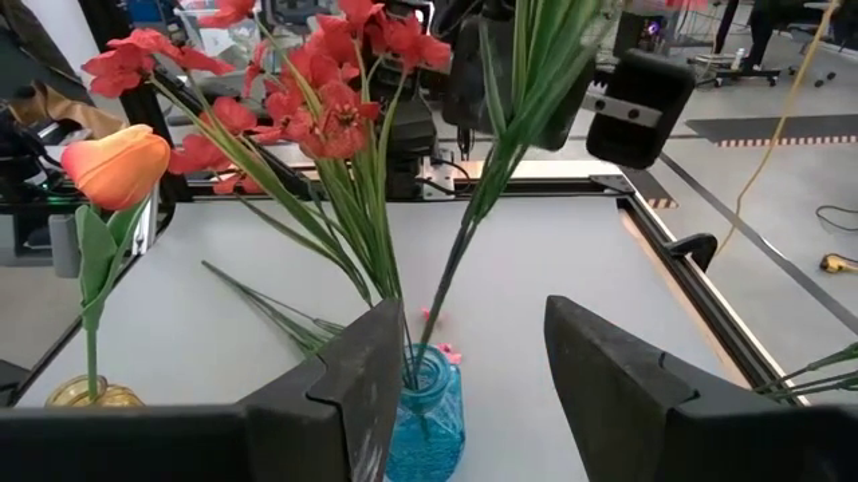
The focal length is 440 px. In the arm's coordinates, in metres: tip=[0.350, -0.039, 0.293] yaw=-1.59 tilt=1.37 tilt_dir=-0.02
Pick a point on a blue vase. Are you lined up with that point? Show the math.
Blue vase: pixel (428, 400)
Where the gripper would land, going straight down: below the image
Offset right in the image: about -0.012 m
Offset up in the image: about 0.107 m
Image right, in the arm's axes = (cos(yaw), sin(yaw)) = (cos(-1.59), sin(-1.59)) = (-0.019, -1.000)
Image up, in the arm's axes = (-sin(yaw), cos(yaw)) = (1.000, -0.019)
Move = offset right * image right + offset up * image up = -0.012 * (-0.019, -1.000) + 0.107 * (1.000, -0.019) = (0.107, 0.010) m
Target = tip + move = (0.350, -0.039) + (0.107, 0.010) = (0.457, -0.029) m
Distance to move = sqrt(0.107^2 + 0.010^2) = 0.107 m
Lined up (within 0.02 m)? 0.107 >= 0.02, so no
